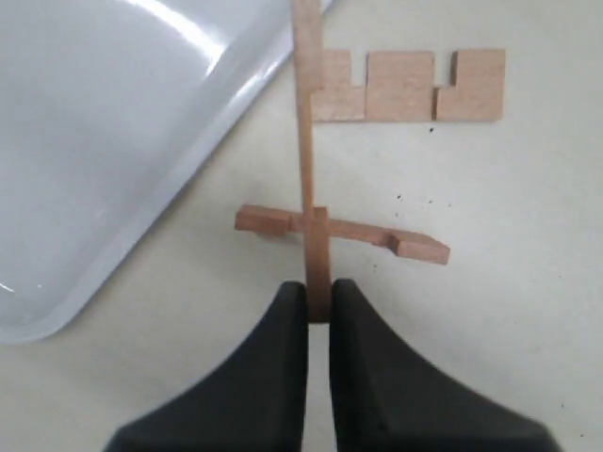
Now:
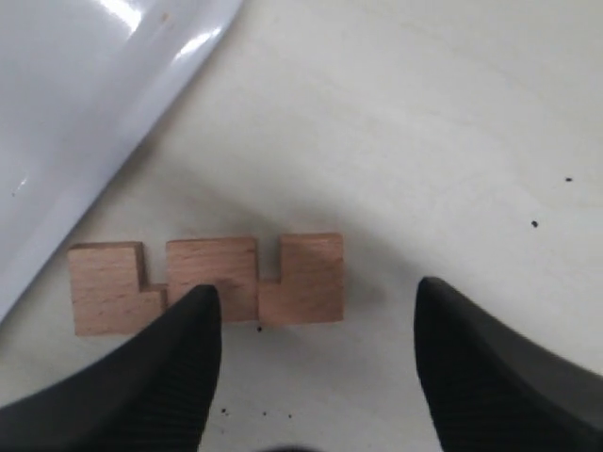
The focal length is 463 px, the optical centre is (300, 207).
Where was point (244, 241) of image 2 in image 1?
[427, 52]
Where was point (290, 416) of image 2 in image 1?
[450, 205]
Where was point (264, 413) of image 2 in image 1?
[430, 201]
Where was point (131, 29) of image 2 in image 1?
out of view
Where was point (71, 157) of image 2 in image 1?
out of view
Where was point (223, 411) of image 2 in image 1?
[398, 197]
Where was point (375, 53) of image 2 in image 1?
out of view
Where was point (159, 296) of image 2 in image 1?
[361, 92]
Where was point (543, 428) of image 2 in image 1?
on the gripper
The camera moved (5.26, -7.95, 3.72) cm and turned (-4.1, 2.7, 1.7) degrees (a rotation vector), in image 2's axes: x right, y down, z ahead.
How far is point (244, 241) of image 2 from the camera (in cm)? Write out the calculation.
Match in image 1: (427, 52)
Lens distortion: small
With the camera's turn undone = (427, 52) rotated by (4.1, -2.7, -1.7) degrees = (402, 13)
Parallax in y = 13 - 241 = -228 px
Pixels from centre = 13 - 207 = -194 px
Depth = (focal length × move down - pixels from centre × move ahead) / parallax = (463 × (-7.95) - (-194) × 3.72) / (-228) = (-3680.85 - (-721.68)) / (-228) = -2959.17 / (-228) = 13.0 cm
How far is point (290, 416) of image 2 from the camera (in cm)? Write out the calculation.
Match in image 1: (450, 205)
Lens distortion: small
With the camera's turn undone = (450, 205) rotated by (4.1, -2.7, -1.7) degrees = (426, 168)
Parallax in y = 168 - 416 = -248 px
Pixels from centre = 168 - 207 = -39 px
Depth = (focal length × move down - pixels from centre × move ahead) / parallax = (463 × (-7.95) - (-39) × 3.72) / (-248) = (-3680.85 - (-145.08)) / (-248) = -3535.77 / (-248) = 14.3 cm
